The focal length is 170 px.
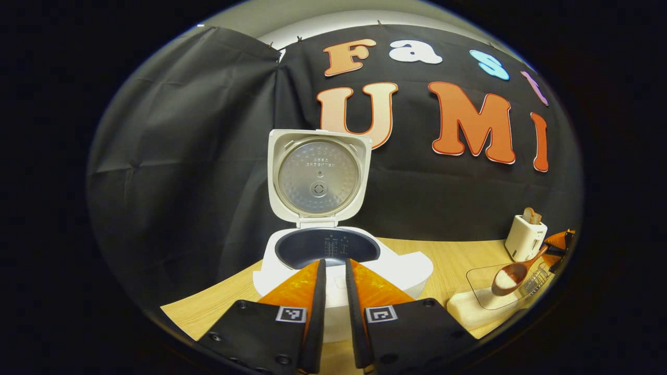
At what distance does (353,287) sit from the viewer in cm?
9.5

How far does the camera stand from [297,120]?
0.767 metres

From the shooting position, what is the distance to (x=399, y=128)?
0.506m

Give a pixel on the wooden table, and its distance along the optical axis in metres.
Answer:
(458, 261), 0.403 metres

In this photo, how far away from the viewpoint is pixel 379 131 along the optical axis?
53.9 cm

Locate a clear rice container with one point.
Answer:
(477, 301)

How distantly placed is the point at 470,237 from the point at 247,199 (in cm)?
97.8

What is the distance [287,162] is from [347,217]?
224mm

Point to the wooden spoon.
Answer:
(513, 272)

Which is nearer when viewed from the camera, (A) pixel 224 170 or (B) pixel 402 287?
(B) pixel 402 287

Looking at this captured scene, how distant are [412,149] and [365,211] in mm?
323

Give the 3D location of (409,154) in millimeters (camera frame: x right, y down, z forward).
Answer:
(264, -139, 512)

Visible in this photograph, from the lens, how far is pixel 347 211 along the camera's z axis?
1.430ft

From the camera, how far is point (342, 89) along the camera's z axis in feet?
1.900

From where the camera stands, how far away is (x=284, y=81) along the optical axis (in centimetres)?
75.1

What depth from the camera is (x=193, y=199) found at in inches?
18.24

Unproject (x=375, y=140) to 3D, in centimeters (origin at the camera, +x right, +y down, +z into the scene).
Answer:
(15.5, -19.9, 55.1)

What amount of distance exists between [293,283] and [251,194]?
0.673m

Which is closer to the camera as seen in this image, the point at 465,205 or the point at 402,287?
the point at 402,287

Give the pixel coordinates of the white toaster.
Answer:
[525, 237]

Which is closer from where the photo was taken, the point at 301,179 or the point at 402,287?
the point at 402,287
